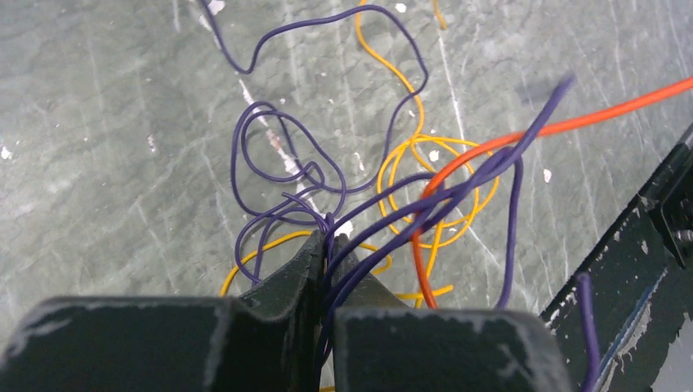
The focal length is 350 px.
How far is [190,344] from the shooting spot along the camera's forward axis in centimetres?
3.2

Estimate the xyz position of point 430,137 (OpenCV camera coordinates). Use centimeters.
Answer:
(5.2, -3.7, 21.6)

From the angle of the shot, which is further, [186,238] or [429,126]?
[429,126]

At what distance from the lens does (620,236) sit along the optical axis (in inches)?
11.58

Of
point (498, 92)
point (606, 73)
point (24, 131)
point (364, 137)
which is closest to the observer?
point (24, 131)

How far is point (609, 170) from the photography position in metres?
0.299

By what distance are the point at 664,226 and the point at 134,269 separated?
40.9cm

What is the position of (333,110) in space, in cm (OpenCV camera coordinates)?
(-0.7, -4.7, 18.9)

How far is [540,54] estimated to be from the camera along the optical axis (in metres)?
0.277

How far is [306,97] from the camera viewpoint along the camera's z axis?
183 mm

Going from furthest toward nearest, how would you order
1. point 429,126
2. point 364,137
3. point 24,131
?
point 429,126 → point 364,137 → point 24,131

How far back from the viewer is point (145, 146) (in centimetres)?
14.8

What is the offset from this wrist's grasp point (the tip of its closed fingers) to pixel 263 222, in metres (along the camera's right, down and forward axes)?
(-0.032, -0.006, 0.016)

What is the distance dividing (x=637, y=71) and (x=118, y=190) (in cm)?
44.4

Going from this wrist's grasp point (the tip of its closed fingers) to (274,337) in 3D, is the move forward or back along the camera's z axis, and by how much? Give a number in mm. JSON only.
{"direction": "back", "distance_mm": 105}

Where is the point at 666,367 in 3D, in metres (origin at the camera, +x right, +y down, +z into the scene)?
(0.270, 0.142, 0.294)

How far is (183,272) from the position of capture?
0.148 meters

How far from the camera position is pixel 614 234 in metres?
0.292

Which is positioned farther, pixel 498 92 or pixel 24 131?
pixel 498 92

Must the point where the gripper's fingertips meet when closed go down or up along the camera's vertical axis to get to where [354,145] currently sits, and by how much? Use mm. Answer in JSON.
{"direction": "up", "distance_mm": 46}

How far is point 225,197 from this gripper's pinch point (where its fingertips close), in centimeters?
5.3

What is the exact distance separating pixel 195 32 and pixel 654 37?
1.484 feet

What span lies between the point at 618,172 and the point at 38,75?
0.396 m

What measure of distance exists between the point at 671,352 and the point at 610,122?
0.204 meters

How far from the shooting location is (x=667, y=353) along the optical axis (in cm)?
29.5

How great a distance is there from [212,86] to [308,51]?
0.055 m
